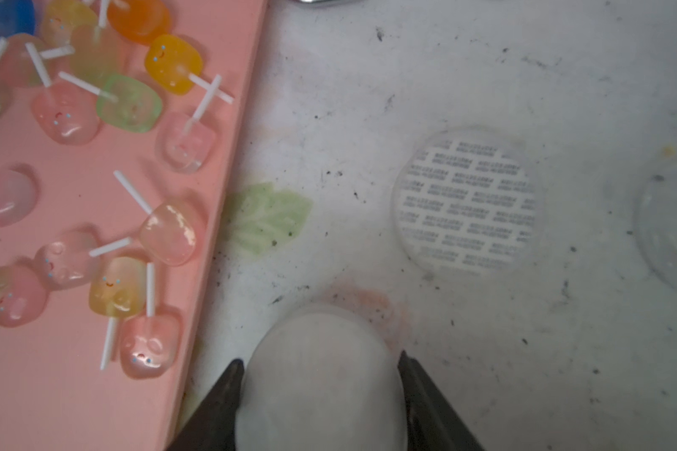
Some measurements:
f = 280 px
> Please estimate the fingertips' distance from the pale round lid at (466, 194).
8.1 cm
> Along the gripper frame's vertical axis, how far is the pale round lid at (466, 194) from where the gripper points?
up: 4.2 cm
